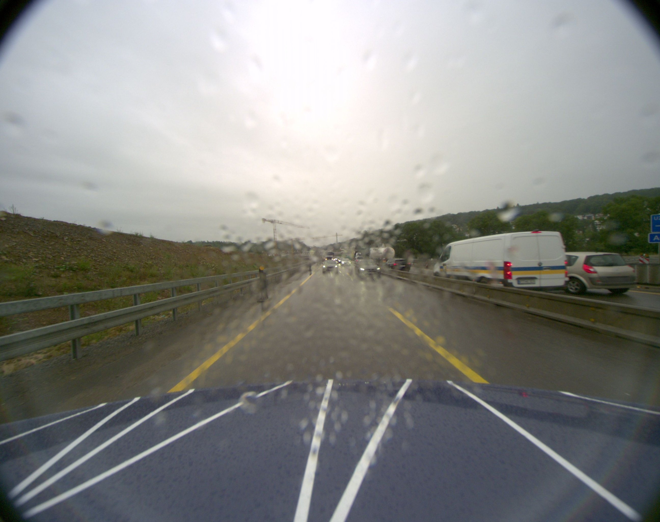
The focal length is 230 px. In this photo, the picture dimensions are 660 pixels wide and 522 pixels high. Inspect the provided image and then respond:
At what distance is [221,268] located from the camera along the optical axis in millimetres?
21421

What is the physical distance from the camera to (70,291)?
8823 millimetres

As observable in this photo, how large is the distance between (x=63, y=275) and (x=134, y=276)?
2.58m

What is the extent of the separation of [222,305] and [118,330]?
17.9 ft

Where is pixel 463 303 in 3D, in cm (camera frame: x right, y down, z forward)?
(507, 151, 889)

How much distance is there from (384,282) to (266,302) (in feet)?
29.0

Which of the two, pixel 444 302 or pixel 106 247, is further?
pixel 106 247

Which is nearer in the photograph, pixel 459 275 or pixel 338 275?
pixel 459 275

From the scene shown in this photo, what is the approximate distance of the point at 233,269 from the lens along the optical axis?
2421cm

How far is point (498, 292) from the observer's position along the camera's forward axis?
7.07 meters

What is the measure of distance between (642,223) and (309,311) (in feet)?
58.7

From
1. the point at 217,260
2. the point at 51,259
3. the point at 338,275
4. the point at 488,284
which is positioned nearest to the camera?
the point at 488,284

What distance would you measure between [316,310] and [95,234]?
1575 centimetres

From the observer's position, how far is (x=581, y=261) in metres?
6.54

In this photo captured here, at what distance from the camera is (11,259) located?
880cm

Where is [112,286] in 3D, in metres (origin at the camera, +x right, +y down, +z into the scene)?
(-9.89, 1.03, 10.46)

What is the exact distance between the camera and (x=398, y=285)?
1419cm

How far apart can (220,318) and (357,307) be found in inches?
177

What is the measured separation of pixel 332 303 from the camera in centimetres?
893

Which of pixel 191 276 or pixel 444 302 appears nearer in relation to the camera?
pixel 444 302

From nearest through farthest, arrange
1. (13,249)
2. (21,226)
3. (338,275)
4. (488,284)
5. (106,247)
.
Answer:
(488,284)
(13,249)
(21,226)
(106,247)
(338,275)

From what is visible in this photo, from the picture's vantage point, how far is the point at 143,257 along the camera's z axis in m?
15.3

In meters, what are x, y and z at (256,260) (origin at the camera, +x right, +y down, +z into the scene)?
(-12.12, -0.44, 37.58)
